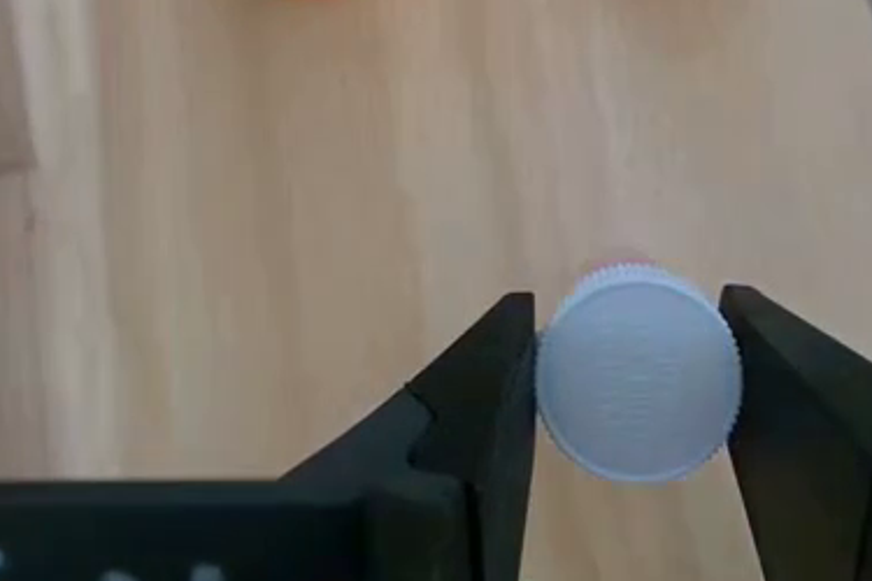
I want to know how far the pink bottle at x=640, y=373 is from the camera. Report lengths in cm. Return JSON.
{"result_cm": 9.2}

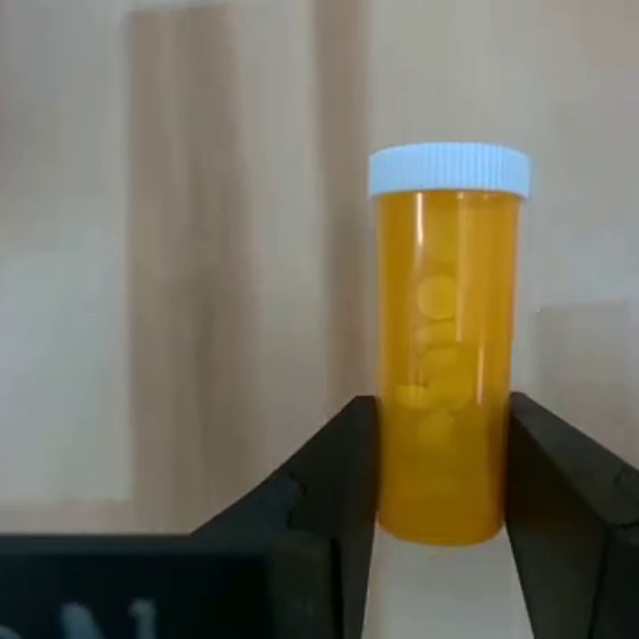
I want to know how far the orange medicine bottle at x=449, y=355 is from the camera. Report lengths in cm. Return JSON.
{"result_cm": 8.9}

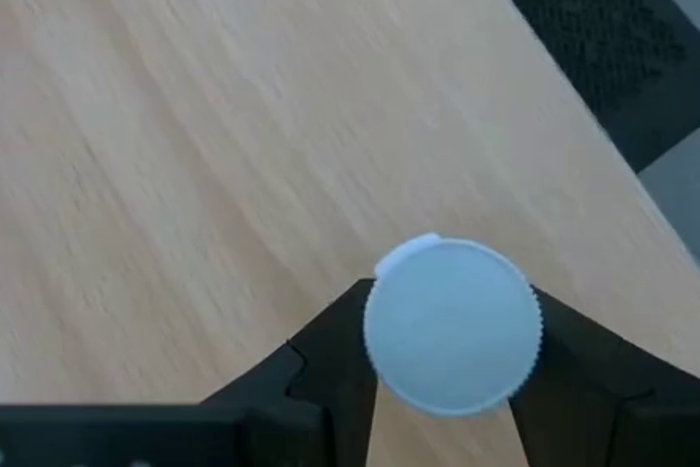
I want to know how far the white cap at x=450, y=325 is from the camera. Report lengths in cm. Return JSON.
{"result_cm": 7.6}

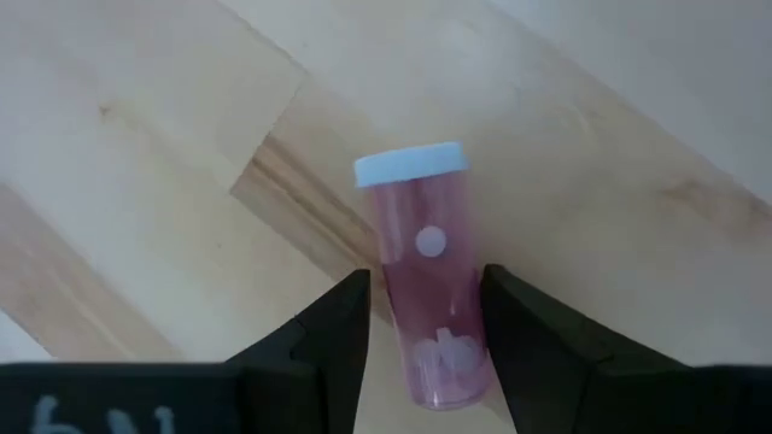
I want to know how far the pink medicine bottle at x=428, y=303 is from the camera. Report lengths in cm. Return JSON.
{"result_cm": 9.6}

